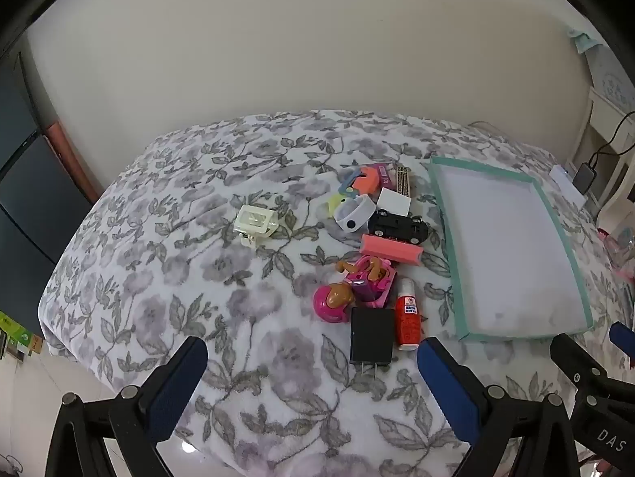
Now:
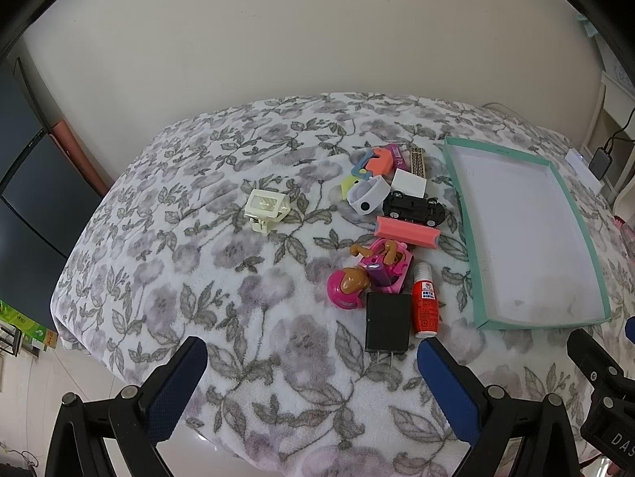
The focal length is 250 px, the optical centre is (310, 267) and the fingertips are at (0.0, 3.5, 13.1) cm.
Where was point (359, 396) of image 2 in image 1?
[345, 405]
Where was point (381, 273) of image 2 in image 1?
[365, 289]
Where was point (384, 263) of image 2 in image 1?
[368, 279]
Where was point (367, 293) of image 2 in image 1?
[352, 308]
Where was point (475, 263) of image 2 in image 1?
[457, 278]
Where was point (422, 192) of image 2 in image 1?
[406, 211]
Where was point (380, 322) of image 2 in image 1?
[365, 335]
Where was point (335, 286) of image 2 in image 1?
[321, 301]
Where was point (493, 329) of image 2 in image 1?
[475, 341]
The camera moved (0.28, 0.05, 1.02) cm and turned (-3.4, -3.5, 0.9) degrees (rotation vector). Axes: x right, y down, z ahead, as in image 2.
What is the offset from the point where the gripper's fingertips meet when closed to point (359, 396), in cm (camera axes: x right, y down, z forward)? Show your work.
Match in image 1: (345, 405)
Lens distortion: too large to triangulate
Depth by eye: about 20.4 cm
Right of the camera: about 4.5 cm
Down from the camera: about 11.7 cm
From the fingertips = (right, down, depth) - fingertips = (4.5, 11.7, 20.4) - (0.0, 3.5, 13.1) = (4.5, 8.2, 7.3) cm
Between the fingers? no
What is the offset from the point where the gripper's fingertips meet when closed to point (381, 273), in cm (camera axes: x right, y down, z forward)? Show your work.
Match in image 1: (365, 289)
Lens distortion: small
Without the rotation = (365, 289) rotated by (3.4, 3.5, -0.9) degrees = (381, 273)
Disparity in x = 381 - 381 = 0 px, too small to triangulate
Depth by eye: about 21.9 cm
Right of the camera: about 6.4 cm
Down from the camera: about 0.5 cm
From the fingertips = (right, down, depth) - fingertips = (6.4, 0.5, 21.9) - (0.0, 3.5, 13.1) = (6.4, -3.0, 8.8) cm
Between the fingers? no
